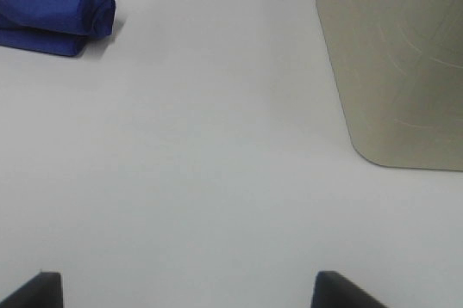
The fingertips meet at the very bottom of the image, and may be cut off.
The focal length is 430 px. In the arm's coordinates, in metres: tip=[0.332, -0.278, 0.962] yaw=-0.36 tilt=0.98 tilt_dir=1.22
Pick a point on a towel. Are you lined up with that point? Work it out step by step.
Towel: at (32, 21)
Where the gripper would land, going straight down: below the picture
Offset right in the picture ≈ -0.151 m
Offset up in the picture ≈ 0.350 m
Picture right, in the arm's axes = (cos(yaw), sin(yaw)) = (cos(-0.36), sin(-0.36)) = (0.936, -0.352)
Picture up, in the arm's axes = (-sin(yaw), cos(yaw)) = (0.352, 0.936)
Move = offset right × picture right + offset up × picture up = -0.151 × (0.936, -0.352) + 0.350 × (0.352, 0.936) = (-0.018, 0.381) m
Goal = tip + move = (0.332, -0.278) + (-0.018, 0.381) = (0.314, 0.103) m
Distance to move = √((-0.018)² + 0.381²) = 0.381 m
Lined up (within 0.02 m)? 0.381 ≥ 0.02, so no
